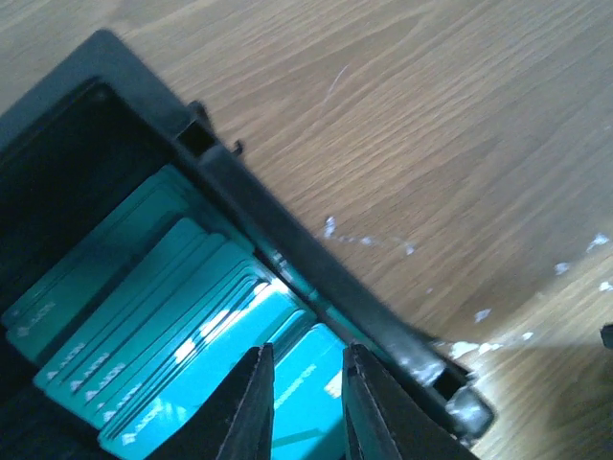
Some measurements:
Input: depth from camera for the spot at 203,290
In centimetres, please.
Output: 14.8 cm.
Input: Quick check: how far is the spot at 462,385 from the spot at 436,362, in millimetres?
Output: 10 mm.
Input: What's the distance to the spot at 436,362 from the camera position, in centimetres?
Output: 9.8 cm.
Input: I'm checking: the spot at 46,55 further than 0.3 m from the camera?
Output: Nope.
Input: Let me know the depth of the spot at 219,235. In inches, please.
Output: 5.9 in.
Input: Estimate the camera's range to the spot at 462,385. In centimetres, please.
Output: 9.8 cm.
